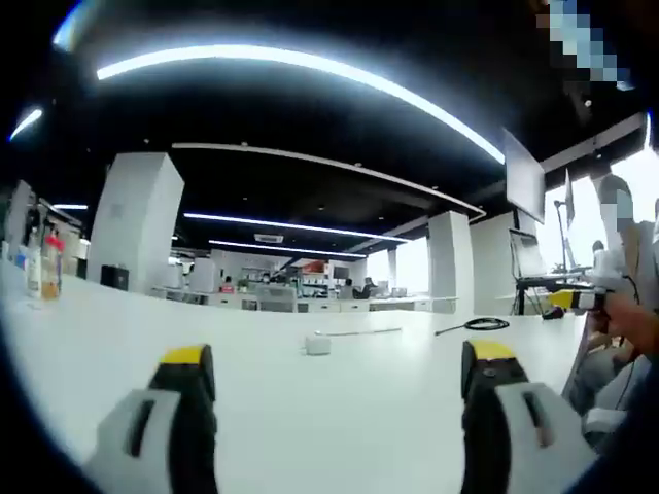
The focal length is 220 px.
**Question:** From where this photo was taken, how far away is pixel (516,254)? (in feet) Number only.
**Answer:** 2.4

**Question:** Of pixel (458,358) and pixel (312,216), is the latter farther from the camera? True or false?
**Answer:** True.

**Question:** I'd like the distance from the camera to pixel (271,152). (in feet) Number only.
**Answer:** 8.6

